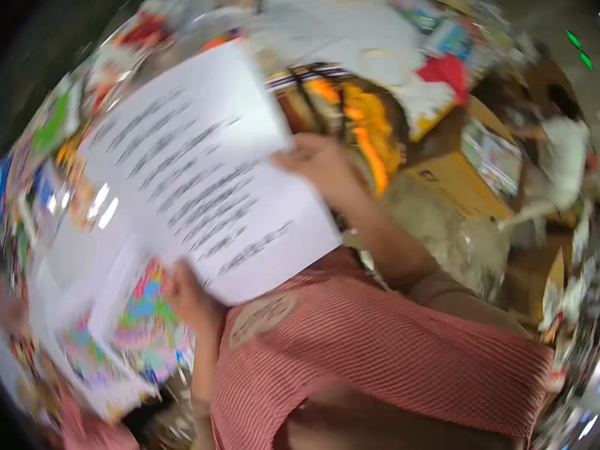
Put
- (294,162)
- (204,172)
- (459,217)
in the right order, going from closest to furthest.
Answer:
(204,172)
(294,162)
(459,217)

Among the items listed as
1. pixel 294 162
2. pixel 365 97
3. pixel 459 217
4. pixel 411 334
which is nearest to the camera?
pixel 411 334

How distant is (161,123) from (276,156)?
0.447 feet

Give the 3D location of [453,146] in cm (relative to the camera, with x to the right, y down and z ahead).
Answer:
(90.7, -48.3, 110.5)

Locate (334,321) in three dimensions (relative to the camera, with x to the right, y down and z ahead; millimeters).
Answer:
(32, 94, 210)

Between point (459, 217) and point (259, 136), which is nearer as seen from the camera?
point (259, 136)

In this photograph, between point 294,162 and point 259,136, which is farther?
point 294,162

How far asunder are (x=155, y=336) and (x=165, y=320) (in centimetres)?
8.3

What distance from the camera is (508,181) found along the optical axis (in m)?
1.069

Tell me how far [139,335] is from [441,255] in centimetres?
191.7

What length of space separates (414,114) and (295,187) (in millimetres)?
619

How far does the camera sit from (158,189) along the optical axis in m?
0.222

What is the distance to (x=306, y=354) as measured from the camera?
0.627ft

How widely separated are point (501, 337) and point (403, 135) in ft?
2.131

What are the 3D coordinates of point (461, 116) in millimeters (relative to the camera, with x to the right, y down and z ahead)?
(966, -676, 1033)

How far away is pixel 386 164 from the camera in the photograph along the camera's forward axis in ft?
2.058

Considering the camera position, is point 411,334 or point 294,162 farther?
point 294,162

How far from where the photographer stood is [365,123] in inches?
22.31

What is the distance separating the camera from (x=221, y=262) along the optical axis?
0.912 ft

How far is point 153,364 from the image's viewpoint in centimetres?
54.2

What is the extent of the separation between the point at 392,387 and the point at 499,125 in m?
1.993

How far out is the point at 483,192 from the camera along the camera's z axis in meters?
1.239

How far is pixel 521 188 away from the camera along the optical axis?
1081mm
